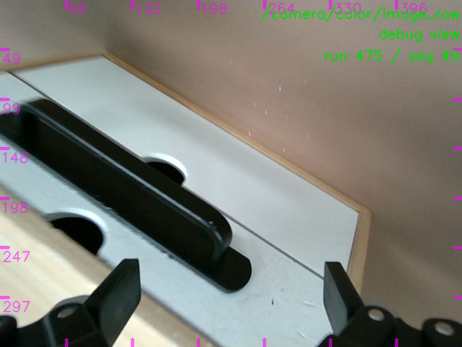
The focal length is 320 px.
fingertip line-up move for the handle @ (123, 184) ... 8 centimetres left, then 3 centimetres up.
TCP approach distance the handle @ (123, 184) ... 5 centimetres.
